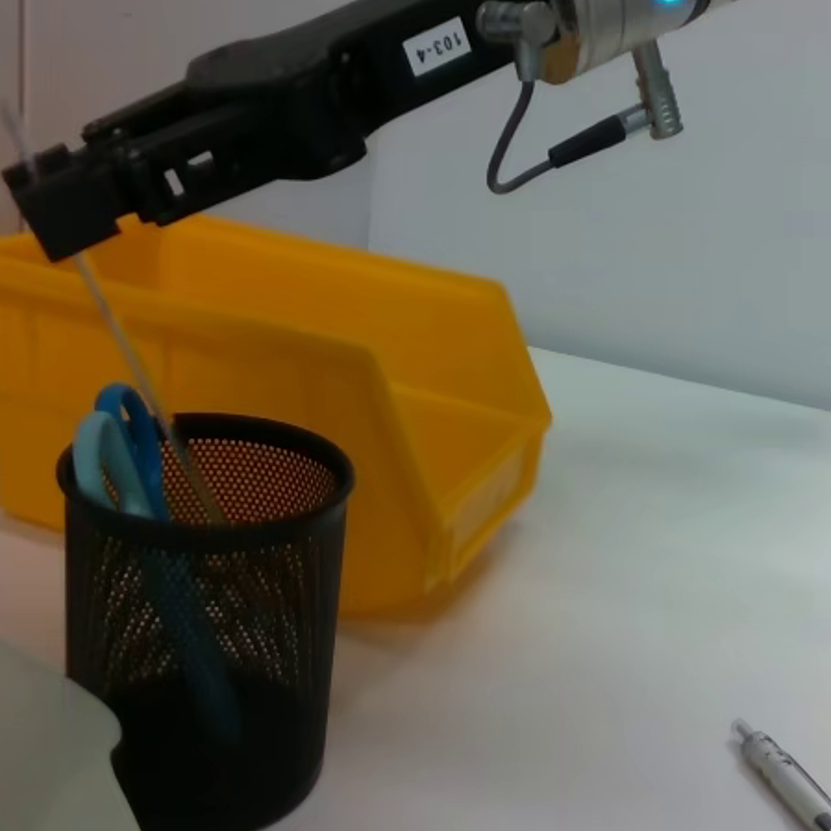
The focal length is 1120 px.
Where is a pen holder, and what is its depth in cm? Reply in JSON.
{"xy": [198, 622], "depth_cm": 30.7}
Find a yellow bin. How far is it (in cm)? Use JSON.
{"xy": [417, 354], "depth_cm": 53.8}
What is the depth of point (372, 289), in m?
0.535
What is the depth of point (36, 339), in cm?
45.1
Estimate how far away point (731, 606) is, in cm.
51.7
